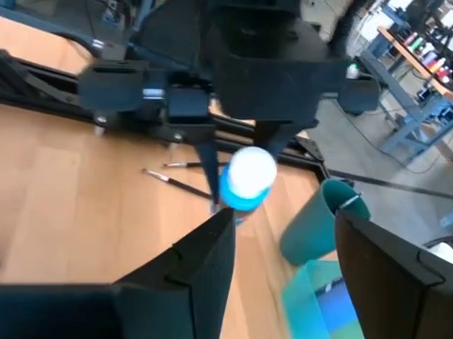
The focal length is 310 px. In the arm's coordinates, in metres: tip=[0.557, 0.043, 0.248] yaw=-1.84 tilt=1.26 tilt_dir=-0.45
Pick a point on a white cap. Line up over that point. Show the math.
White cap: pixel (252, 175)
Spot straight below the gripper: below the picture
Gap right in the picture ≈ 0.004 m
Gap up in the picture ≈ 0.061 m
Picture right, in the arm's axes = (cos(yaw), sin(yaw)) = (cos(-1.84), sin(-1.84)) = (-0.266, -0.964)
Picture up, in the arm's axes = (-sin(yaw), cos(yaw)) = (0.964, -0.266)
Move = gap right * picture right + gap up * picture up = 0.004 * (-0.266, -0.964) + 0.061 * (0.964, -0.266) = (0.058, -0.020) m
Target = tip + move = (0.557, 0.043) + (0.058, -0.020) = (0.615, 0.023) m
Length of the move = sqrt(0.058^2 + (-0.020)^2) = 0.061 m
Lined up before moving (within 0.02 m)? 0.061 >= 0.02, so no
